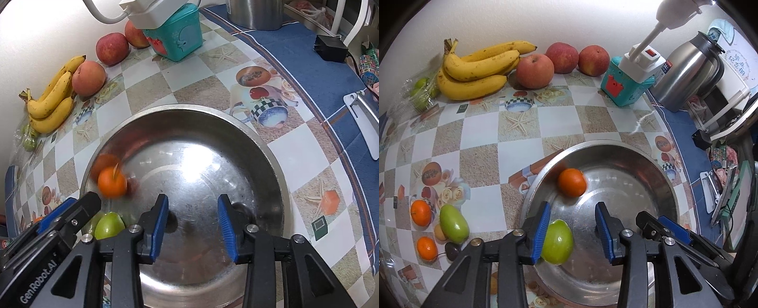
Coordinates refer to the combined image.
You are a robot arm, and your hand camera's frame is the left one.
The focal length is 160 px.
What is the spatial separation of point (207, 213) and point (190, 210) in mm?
18

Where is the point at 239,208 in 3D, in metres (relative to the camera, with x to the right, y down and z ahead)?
(0.046, 0.051, 0.138)

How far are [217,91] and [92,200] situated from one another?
0.613 ft

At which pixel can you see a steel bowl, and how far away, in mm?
(258, 145), 134 mm

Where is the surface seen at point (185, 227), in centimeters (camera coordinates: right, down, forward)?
(-0.5, 7.8, 15.8)

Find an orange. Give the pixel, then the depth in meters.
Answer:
(112, 181), 0.156 meters

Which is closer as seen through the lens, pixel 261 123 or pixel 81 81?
pixel 261 123

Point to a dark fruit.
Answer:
(241, 209)

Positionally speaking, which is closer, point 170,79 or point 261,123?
point 261,123

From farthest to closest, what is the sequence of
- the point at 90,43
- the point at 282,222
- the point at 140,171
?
the point at 90,43, the point at 140,171, the point at 282,222

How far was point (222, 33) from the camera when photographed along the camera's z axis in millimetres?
236

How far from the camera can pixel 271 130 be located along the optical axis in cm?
16.6

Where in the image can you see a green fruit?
[108,225]

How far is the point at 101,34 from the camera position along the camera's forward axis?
25.3cm

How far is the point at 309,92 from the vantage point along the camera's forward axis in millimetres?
166

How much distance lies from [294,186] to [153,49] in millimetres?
301

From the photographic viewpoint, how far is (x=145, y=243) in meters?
0.069

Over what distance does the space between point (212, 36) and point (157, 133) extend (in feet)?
0.709

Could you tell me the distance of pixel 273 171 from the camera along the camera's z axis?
0.409 ft

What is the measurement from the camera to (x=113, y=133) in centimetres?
17.6

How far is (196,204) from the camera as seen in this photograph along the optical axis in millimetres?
163
